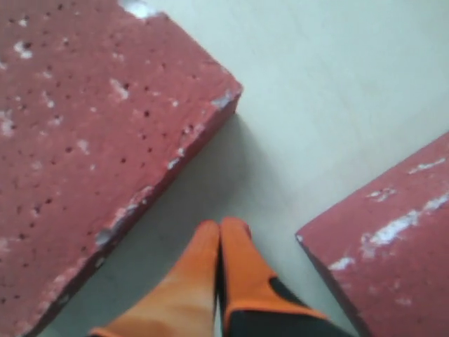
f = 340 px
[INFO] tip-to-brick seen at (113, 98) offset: left by 1.2 in / up by 2.1 in / back by 0.2 in
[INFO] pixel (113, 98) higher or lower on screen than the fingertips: higher
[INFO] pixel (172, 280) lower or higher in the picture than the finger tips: lower
